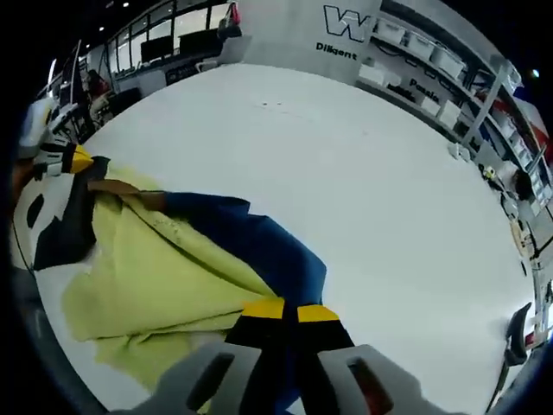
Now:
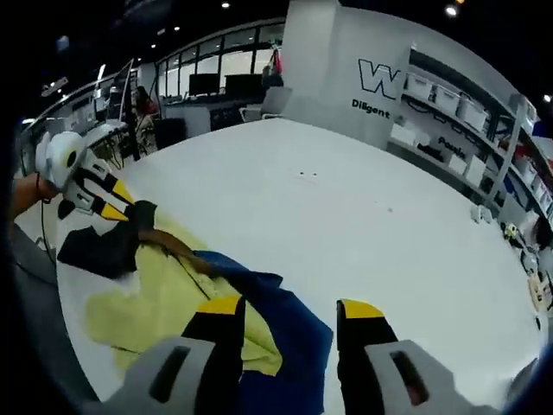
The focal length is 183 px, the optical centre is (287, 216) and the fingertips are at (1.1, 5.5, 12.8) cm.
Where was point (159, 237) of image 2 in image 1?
[109, 186]
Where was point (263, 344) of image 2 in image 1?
[251, 288]
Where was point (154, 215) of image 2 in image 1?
[107, 167]
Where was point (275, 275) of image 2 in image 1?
[239, 200]
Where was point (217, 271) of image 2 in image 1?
[171, 204]
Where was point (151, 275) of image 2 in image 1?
[107, 236]
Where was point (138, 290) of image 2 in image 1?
[98, 260]
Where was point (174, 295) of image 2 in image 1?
[130, 251]
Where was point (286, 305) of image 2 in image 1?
[262, 231]
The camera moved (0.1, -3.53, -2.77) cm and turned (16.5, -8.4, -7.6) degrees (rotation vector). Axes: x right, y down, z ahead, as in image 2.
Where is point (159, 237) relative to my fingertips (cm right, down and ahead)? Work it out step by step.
Same point in image 1: (109, 186)
Lens distortion: too large to triangulate
Depth ~ 19.7 cm
Right of the camera ~ -16.8 cm
Down from the camera ~ 2.8 cm
Offset = (right, down, depth) - fingertips = (-16.8, 2.8, 19.7) - (1.1, 5.5, 12.8) = (-17.9, -2.7, 6.9) cm
Between the fingers? no
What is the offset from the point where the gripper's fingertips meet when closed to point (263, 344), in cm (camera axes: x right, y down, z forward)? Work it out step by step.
Same point in image 1: (251, 288)
Lens distortion: too large to triangulate
Depth ~ 13.8 cm
Right of the camera ~ -2.2 cm
Down from the camera ~ 11.9 cm
Offset = (right, down, depth) - fingertips = (-2.2, 11.9, 13.8) - (1.1, 5.5, 12.8) = (-3.3, 6.4, 1.0) cm
Between the fingers? no
